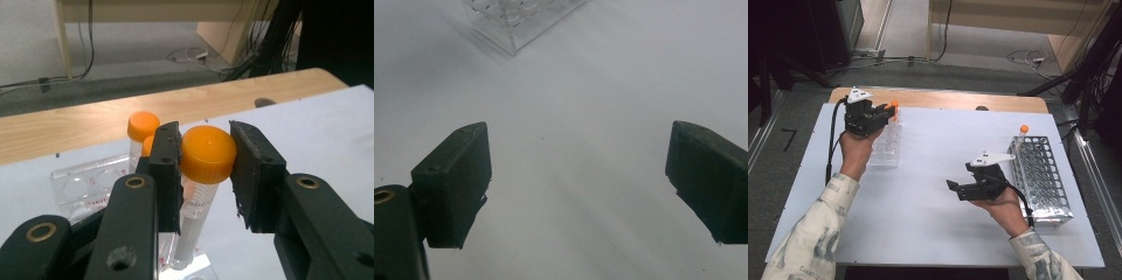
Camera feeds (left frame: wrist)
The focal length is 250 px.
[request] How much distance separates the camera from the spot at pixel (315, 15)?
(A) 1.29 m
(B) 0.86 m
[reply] A
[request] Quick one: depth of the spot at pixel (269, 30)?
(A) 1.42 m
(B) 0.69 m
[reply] A
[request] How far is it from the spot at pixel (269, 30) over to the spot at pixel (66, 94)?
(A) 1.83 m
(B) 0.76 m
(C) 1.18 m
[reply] C
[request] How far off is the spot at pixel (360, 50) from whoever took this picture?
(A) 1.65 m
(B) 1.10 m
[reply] B
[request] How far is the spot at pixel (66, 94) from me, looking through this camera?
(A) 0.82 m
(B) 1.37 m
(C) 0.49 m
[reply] B
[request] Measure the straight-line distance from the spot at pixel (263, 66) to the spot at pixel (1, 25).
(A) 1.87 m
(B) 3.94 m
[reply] A
